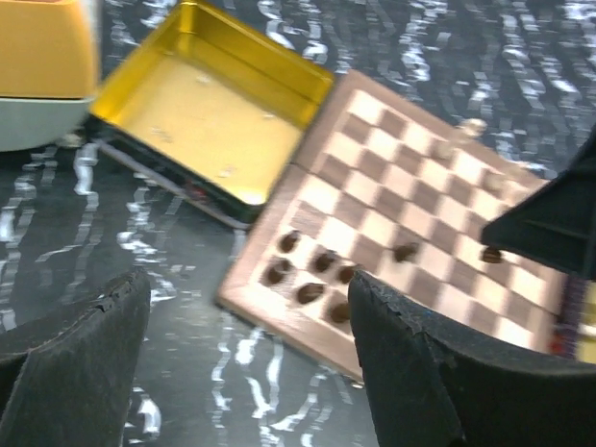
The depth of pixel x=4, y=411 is 5.8 cm.
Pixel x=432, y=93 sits 51.3 cm from the camera.
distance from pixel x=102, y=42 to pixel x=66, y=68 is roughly 18.7 cm
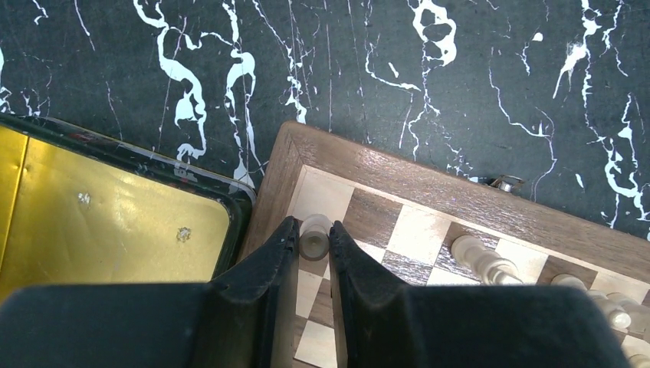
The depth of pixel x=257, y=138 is 22.4 cm.
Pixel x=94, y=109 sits 23.0 cm from the camera.
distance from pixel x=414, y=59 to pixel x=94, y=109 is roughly 22.1 cm
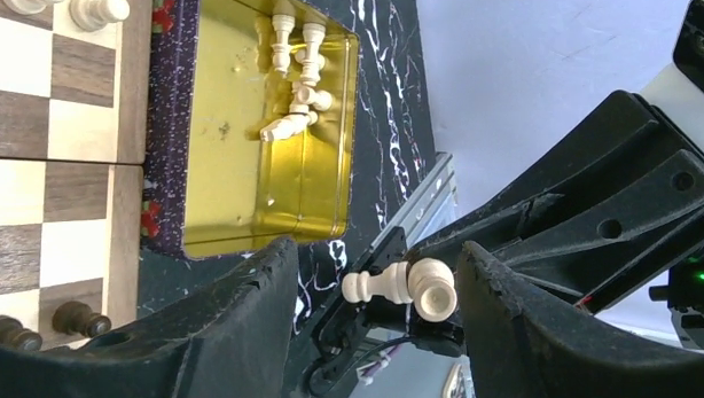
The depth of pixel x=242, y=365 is 9.2 cm.
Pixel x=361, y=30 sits 51.0 cm from the camera.
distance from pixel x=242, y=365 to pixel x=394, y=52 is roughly 53.1 cm
